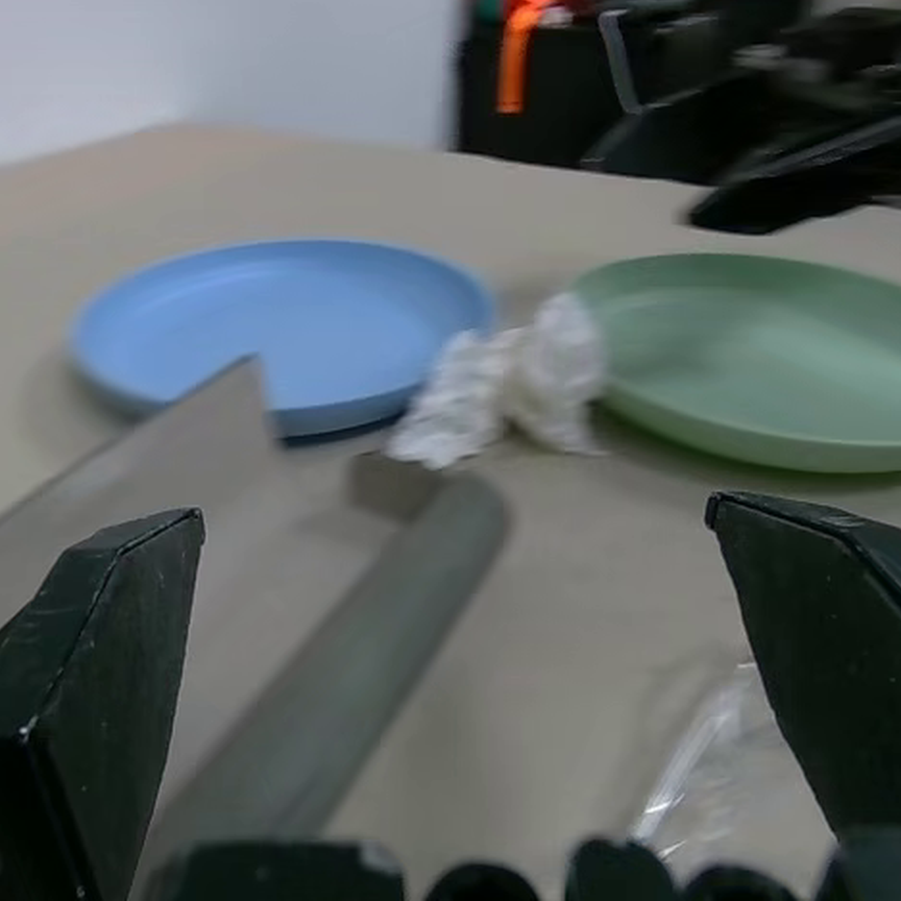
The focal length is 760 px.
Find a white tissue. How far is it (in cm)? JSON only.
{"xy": [531, 377], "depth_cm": 27.0}
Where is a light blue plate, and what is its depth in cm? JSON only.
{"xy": [348, 323], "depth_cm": 36.2}
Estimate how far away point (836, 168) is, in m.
0.251
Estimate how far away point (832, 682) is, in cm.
7.7
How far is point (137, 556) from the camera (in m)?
0.081
